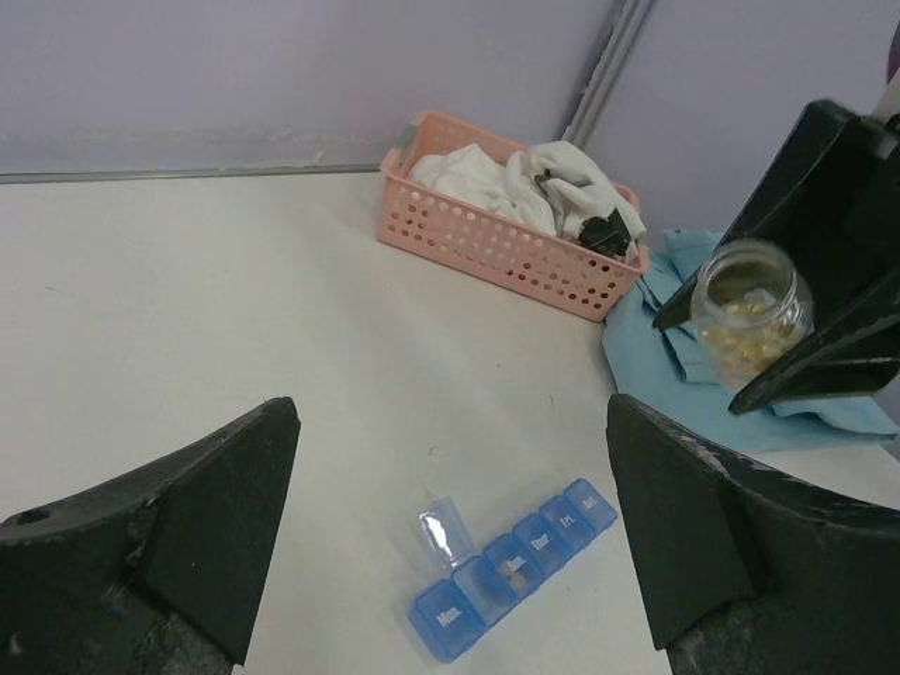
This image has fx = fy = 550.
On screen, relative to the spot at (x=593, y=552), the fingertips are higher.
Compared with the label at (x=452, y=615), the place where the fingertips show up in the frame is higher.
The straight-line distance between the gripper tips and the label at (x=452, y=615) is 21.6 centimetres.
